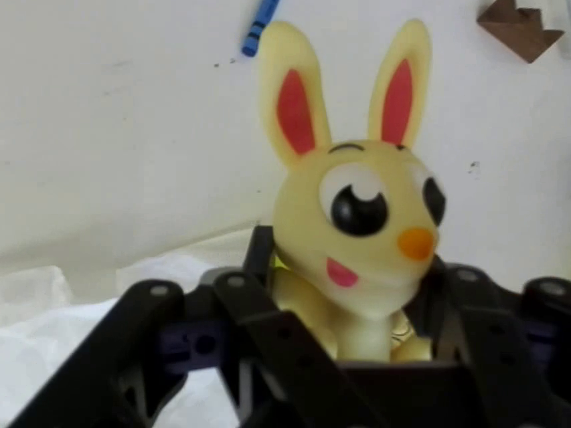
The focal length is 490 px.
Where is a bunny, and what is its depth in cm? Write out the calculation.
Location: (361, 199)
Edges: (277, 194), (437, 184)
Size in pixels = sqrt((437 - 277)^2 + (194 - 184)^2) = 160 px
Physical size ≈ 4.5 cm
Depth = focal length * physical size / size in pixels = 490 * 4.5 / 160 = 13.8 cm
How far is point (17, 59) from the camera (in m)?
0.199
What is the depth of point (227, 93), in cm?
24.3
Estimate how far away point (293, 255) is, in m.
0.138
